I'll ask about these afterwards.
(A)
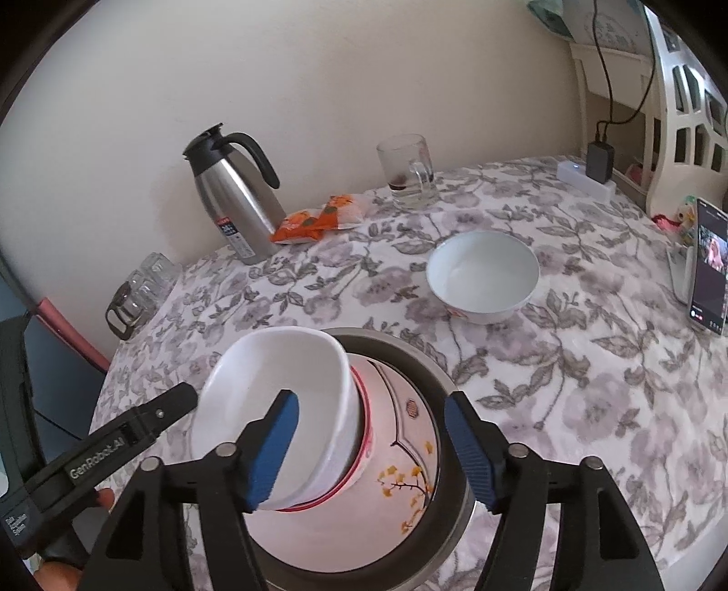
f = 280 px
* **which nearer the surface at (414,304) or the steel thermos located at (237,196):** the surface at (414,304)
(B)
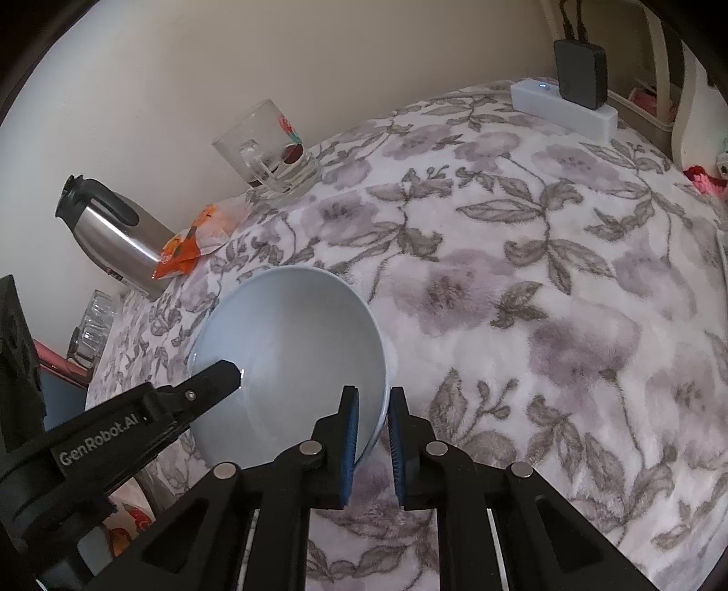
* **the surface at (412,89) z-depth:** 0.29 meters
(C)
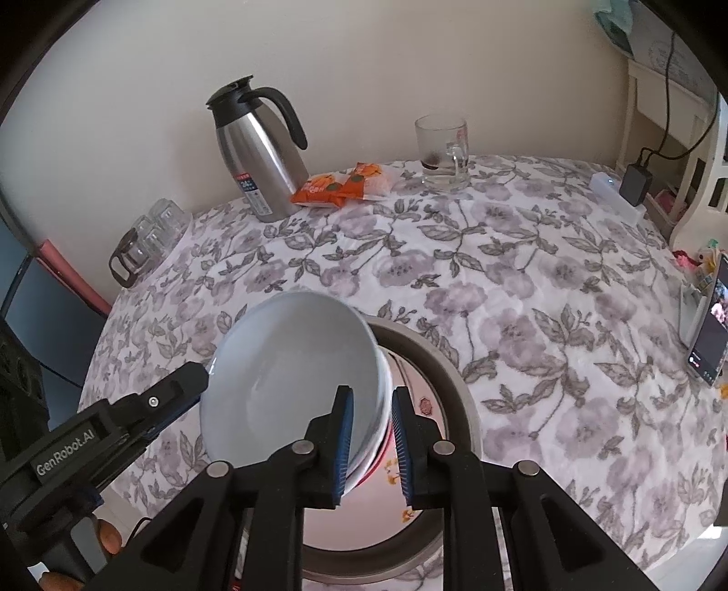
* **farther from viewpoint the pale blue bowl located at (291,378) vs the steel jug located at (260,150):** the steel jug
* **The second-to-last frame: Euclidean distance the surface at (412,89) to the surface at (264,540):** 0.46 meters
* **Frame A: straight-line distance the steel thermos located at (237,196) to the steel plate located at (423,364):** 0.42 meters
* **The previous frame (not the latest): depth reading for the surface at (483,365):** 0.13 meters
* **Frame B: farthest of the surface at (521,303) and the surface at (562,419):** the surface at (521,303)
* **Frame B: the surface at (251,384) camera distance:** 0.16 meters
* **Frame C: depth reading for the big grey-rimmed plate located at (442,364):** 0.21 meters
